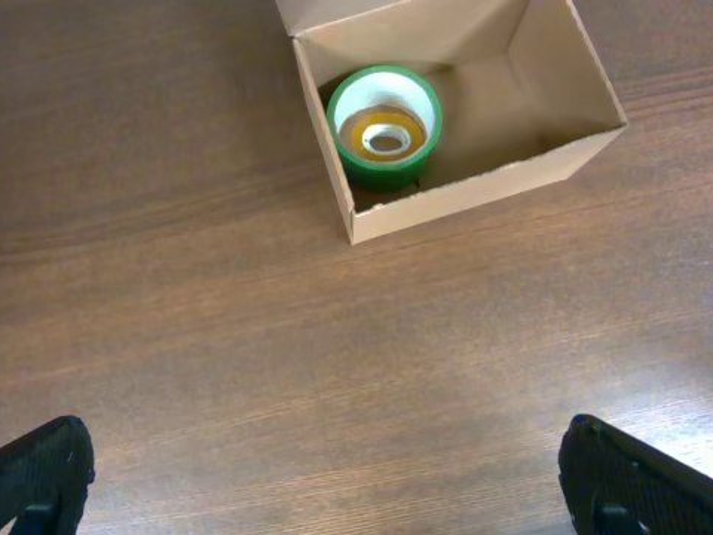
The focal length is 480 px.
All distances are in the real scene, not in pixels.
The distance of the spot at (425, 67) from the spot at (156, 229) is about 11 in.
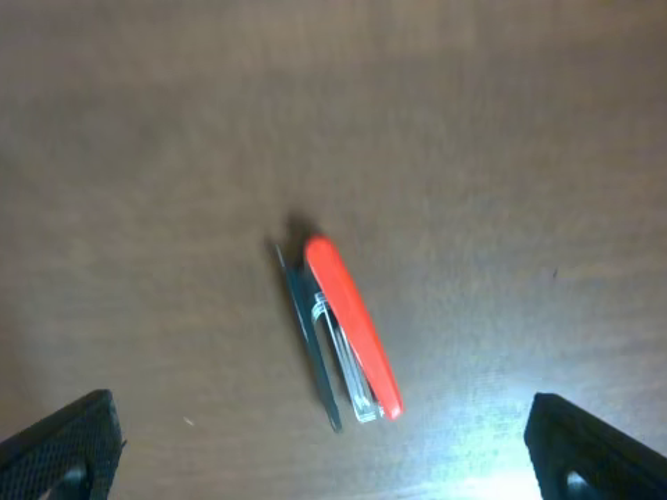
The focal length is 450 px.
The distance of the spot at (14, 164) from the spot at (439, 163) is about 9 in.
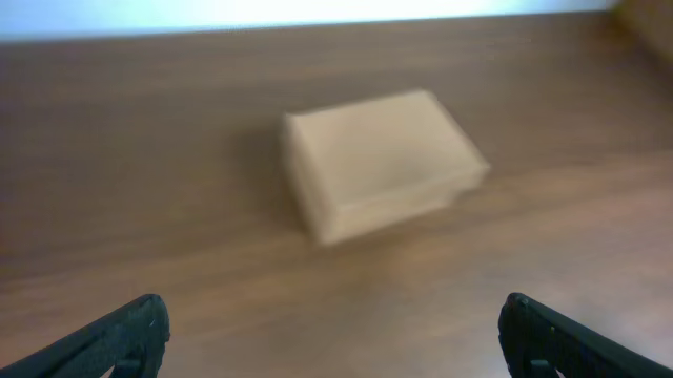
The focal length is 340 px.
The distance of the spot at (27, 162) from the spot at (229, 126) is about 10 in.
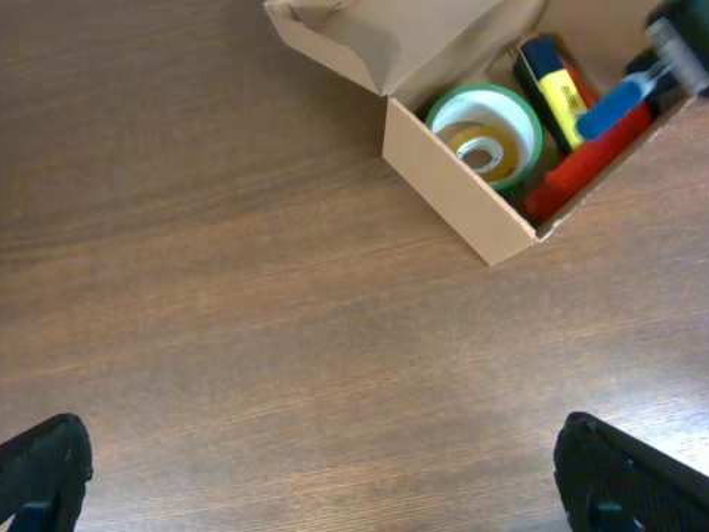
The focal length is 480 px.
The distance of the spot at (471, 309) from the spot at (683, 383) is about 7 in.
